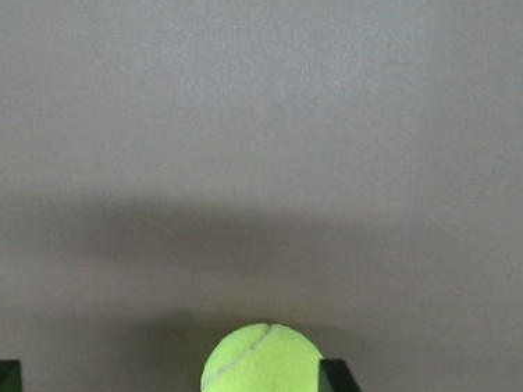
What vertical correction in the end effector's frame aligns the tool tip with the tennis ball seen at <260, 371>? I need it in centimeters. Down by 4.0 cm.
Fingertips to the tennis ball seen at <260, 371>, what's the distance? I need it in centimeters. Approximately 10.0 cm.
